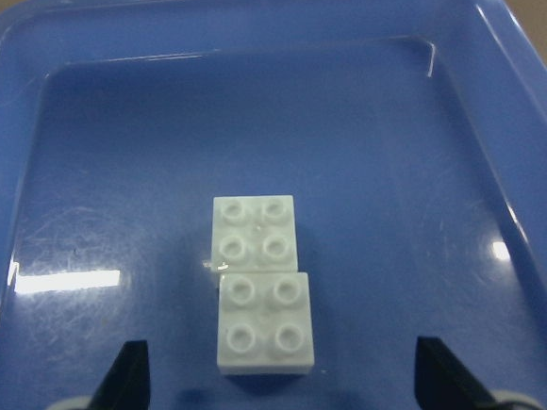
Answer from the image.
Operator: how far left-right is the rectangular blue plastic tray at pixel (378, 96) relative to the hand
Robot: right: 5.6 centimeters
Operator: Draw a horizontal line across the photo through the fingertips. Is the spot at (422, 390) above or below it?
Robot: below
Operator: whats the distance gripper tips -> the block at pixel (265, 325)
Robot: 1.6 centimeters
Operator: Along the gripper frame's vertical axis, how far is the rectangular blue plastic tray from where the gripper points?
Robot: up: 9.9 centimeters
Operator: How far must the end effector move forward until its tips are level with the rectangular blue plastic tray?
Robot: 8.0 centimeters
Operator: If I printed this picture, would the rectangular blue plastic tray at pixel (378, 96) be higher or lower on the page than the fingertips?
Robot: higher
